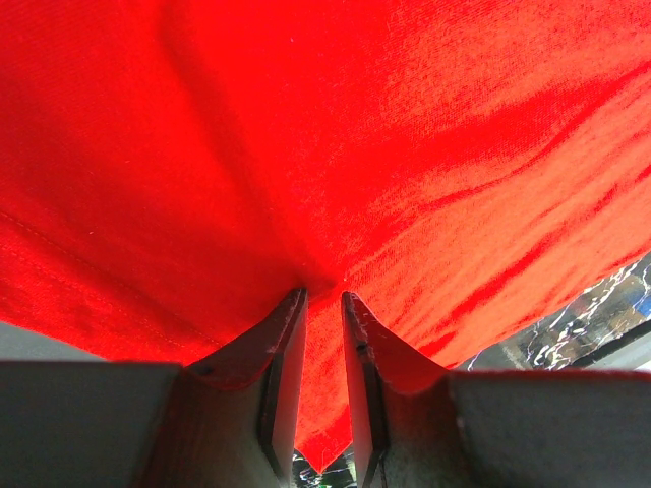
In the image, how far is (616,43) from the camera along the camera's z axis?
12.5cm

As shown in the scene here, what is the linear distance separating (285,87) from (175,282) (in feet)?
0.217

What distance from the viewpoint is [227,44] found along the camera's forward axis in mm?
82

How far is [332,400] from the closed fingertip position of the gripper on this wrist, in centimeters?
9.1

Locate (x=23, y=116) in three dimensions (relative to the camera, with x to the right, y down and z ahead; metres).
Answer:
(-0.059, -0.026, 0.076)

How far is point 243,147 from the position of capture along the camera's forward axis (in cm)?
10.0

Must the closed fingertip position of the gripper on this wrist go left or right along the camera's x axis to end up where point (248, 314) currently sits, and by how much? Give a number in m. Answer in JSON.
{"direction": "left", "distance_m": 0.026}

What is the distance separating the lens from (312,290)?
148 millimetres

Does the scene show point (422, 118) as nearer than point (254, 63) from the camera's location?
No

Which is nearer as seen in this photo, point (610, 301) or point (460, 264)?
point (460, 264)

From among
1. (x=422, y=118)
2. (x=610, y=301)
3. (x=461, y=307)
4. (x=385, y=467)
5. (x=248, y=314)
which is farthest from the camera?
(x=610, y=301)

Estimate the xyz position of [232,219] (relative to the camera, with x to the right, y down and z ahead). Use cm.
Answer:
(-2.7, -0.8, 11.3)

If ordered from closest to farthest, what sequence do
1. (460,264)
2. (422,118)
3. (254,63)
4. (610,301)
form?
(254,63), (422,118), (460,264), (610,301)

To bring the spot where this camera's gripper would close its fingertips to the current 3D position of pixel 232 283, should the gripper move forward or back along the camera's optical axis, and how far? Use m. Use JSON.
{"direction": "back", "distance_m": 0.019}

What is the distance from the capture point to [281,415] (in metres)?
0.096

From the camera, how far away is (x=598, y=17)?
0.116 meters

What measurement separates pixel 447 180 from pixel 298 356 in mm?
78

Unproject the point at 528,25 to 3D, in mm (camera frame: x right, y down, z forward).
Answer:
(56, -62, 109)

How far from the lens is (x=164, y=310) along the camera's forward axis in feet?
0.413

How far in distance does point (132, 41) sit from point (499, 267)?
0.177 meters

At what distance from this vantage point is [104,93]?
7.9 cm

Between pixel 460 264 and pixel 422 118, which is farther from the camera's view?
pixel 460 264

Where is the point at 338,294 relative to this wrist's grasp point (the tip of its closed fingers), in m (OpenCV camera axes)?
(0.006, -0.001, 0.006)

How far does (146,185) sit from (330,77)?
0.170ft

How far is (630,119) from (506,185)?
0.059m

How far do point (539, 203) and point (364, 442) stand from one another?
13.6 cm

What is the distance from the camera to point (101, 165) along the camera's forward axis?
0.088 metres
